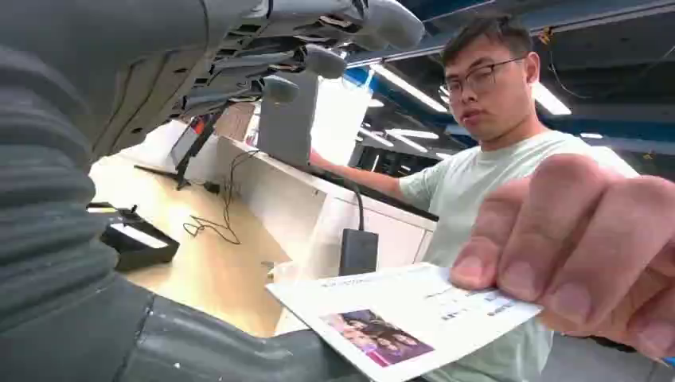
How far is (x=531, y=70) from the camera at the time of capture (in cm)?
65.2

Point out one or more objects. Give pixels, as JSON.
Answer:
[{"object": "card", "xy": [406, 319]}]

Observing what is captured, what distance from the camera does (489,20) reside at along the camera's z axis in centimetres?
62.5

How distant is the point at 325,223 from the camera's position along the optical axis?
47.0cm
